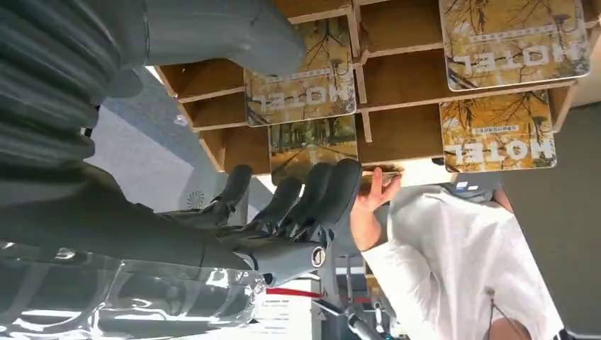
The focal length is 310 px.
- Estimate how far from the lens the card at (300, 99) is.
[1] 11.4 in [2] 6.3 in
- [2] 6.3 in
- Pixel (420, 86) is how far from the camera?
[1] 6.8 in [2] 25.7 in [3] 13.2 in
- [1] 6.8 in
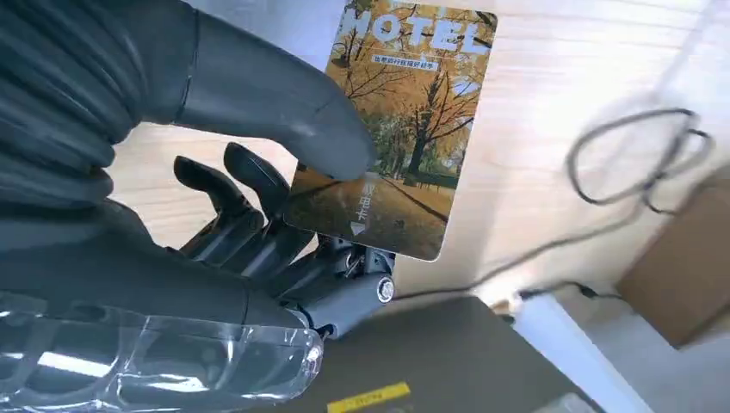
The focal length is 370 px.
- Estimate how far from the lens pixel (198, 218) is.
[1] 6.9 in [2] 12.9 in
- [2] 12.9 in
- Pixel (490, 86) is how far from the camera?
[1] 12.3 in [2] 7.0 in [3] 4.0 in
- [1] 12.3 in
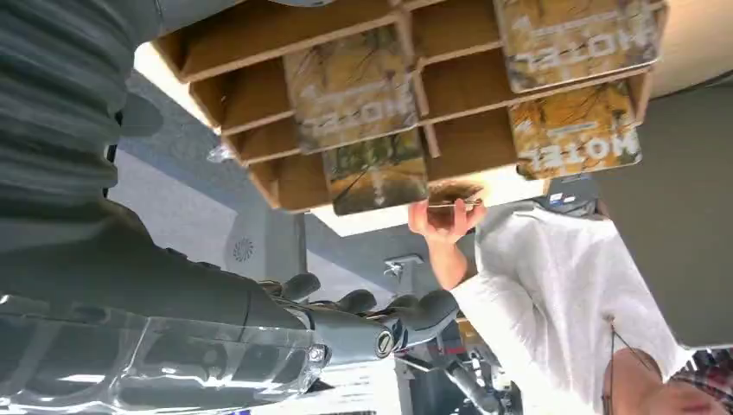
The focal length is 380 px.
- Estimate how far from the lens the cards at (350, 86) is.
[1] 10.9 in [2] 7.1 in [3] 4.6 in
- [2] 7.1 in
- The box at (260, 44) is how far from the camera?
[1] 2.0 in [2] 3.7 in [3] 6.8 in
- [3] 6.8 in
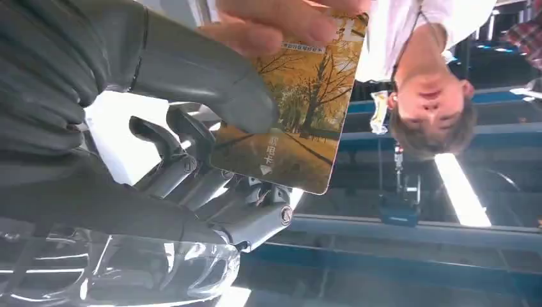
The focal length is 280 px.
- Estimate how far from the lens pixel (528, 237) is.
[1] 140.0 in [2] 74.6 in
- [2] 74.6 in
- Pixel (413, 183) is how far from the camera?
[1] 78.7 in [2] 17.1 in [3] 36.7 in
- [1] 78.7 in
